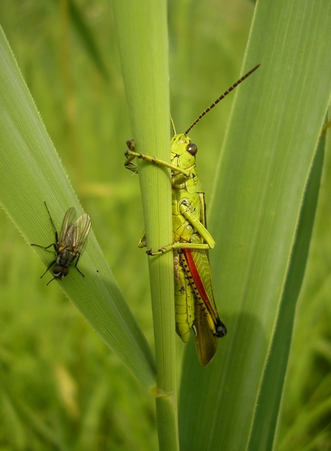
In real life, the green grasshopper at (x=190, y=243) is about 0.034m long.
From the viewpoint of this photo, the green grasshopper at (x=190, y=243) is 0.074m away.
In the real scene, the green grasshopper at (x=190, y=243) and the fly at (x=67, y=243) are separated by 0.022m, point to point.
